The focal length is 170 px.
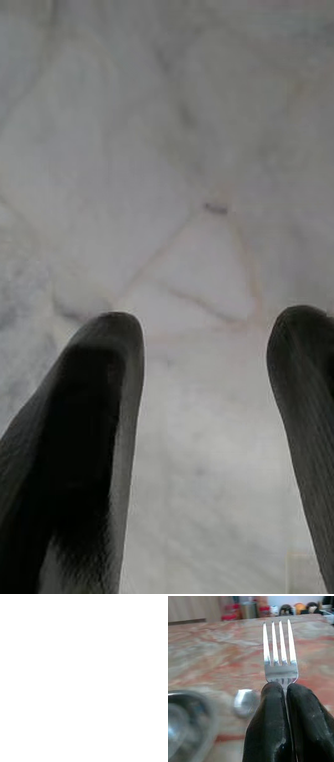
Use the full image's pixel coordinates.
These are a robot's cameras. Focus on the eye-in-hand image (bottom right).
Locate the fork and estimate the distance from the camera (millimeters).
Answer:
(281,672), 121 millimeters

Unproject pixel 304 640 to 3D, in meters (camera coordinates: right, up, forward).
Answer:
(0.145, 0.104, 0.451)

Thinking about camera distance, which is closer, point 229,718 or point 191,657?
point 229,718

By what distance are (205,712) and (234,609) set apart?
3.254 ft

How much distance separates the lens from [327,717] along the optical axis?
0.062 m

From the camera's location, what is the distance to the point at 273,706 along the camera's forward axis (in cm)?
6.9

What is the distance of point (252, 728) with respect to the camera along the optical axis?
65mm

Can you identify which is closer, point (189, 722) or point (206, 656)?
point (189, 722)

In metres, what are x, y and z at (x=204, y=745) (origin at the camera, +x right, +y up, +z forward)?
(-0.040, -0.058, 0.153)

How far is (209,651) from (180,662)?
0.258 ft

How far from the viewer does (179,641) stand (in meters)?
0.594

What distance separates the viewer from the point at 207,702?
20.3 cm

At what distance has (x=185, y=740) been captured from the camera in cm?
17.8

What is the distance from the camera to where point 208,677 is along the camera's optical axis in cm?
35.1

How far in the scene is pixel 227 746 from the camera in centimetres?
19.3

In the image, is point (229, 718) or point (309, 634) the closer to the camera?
point (229, 718)

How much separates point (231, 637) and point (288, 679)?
46.5cm

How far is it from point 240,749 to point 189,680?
212 millimetres
